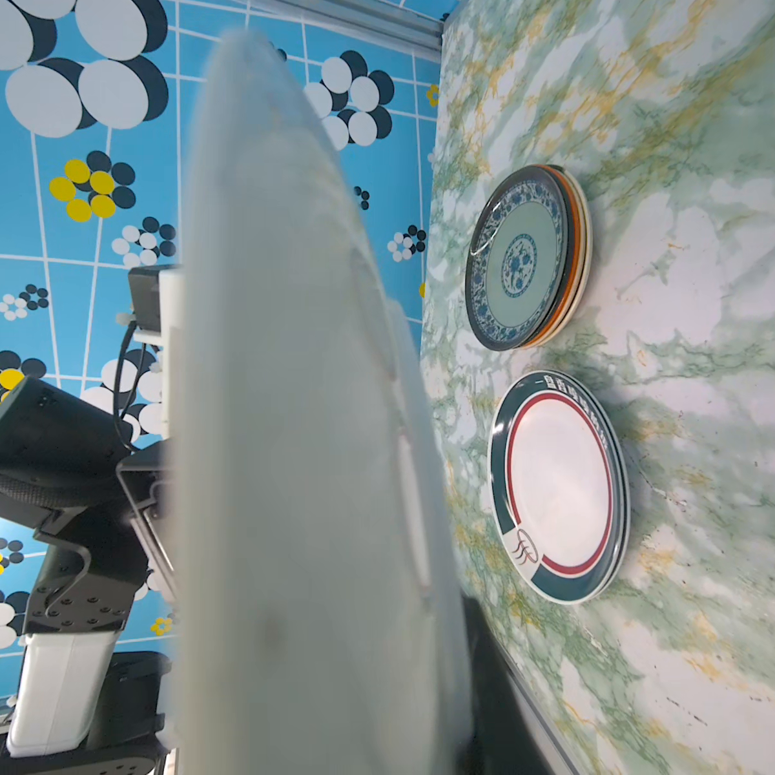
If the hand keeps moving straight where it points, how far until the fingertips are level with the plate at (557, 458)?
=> 0.234 m
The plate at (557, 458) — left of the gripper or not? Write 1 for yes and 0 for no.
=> 0
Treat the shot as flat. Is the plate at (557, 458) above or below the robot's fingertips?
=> above
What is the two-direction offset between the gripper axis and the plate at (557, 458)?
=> right: 0.115 m, down: 0.128 m
